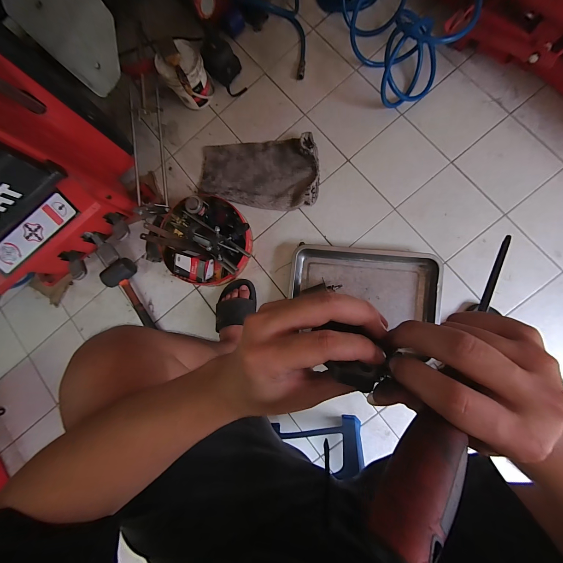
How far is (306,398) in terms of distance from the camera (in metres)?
0.19

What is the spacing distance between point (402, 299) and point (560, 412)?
0.62 meters

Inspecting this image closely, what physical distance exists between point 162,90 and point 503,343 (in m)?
1.06

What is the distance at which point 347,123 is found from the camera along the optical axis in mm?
790

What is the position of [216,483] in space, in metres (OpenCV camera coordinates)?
(-0.076, 0.237, 0.311)

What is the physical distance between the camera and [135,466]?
22.3 cm

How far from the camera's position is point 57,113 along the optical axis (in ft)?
2.01

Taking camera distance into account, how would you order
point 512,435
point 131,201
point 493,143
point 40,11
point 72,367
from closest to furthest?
point 512,435
point 72,367
point 40,11
point 493,143
point 131,201

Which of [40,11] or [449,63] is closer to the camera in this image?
[40,11]

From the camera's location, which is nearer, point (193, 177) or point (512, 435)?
point (512, 435)

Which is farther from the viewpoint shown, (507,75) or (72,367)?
(507,75)

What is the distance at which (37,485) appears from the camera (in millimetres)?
220

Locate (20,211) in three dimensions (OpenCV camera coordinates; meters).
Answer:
(-0.582, -0.156, 0.588)

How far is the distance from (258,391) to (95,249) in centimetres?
89.7

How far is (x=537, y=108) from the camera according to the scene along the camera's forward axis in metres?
0.71

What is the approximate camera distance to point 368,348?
0.541 feet

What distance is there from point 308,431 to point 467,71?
1.10 metres

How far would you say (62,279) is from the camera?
85.6 cm

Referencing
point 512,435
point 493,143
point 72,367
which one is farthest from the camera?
point 493,143

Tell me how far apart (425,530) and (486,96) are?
1023 millimetres

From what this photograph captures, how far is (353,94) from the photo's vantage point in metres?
0.79

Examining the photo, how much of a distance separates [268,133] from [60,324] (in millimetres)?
911

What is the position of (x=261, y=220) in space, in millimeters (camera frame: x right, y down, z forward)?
(-60, -186, 803)
